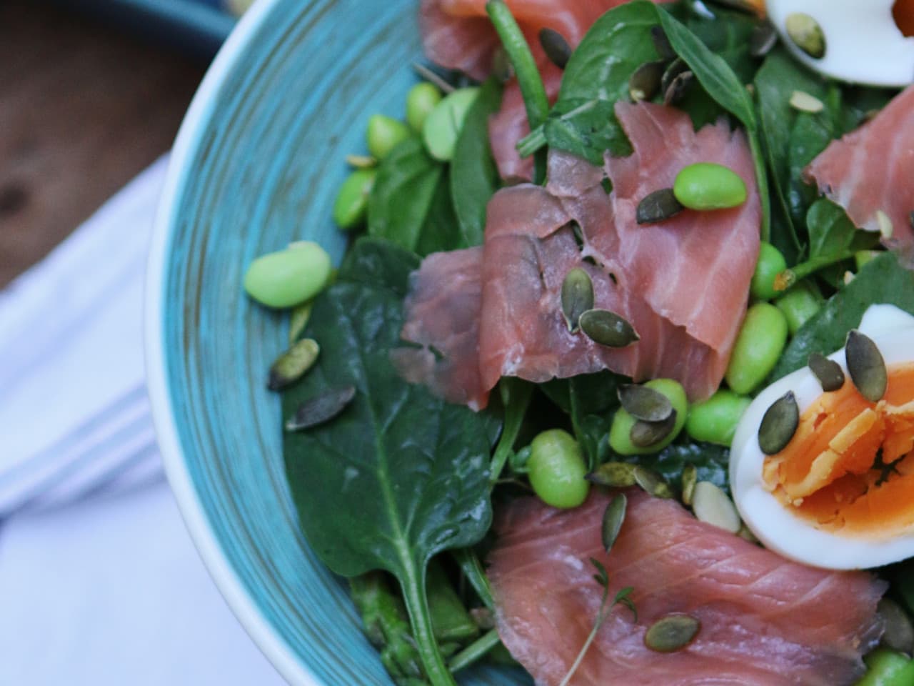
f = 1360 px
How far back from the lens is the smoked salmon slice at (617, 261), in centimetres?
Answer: 25.9
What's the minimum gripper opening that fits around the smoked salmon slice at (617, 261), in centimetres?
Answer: 4.7
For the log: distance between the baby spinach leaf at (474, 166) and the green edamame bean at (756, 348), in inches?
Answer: 2.7
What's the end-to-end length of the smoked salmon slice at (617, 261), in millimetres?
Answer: 76
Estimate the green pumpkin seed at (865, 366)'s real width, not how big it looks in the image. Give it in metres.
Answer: 0.007
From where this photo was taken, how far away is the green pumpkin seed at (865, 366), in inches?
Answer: 9.9
